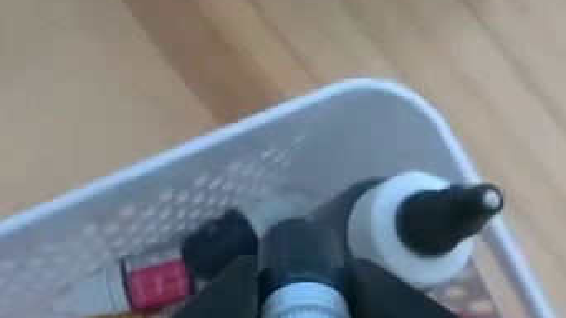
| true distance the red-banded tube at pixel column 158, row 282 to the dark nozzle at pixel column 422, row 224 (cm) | 9.6 |
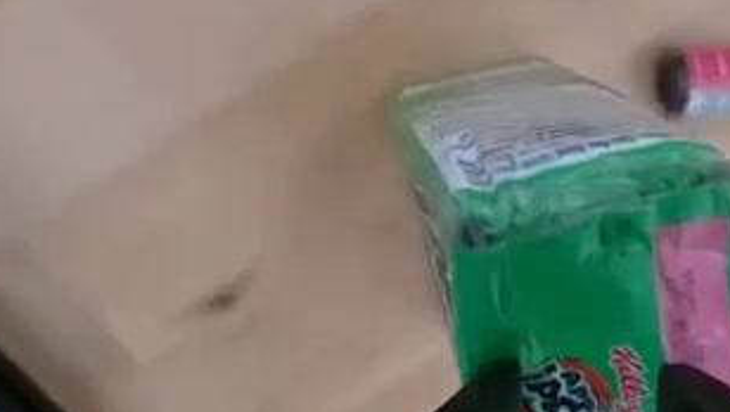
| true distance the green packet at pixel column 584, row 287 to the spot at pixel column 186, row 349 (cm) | 15.4 |
